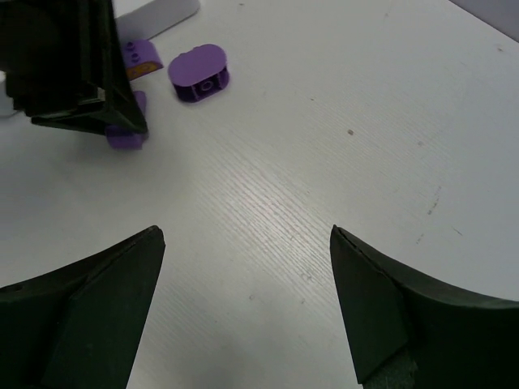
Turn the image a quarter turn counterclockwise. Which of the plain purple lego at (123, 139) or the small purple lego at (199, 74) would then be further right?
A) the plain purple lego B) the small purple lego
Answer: A
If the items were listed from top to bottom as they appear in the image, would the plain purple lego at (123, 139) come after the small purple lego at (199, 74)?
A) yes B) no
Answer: A
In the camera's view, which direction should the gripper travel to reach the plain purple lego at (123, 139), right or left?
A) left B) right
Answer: A
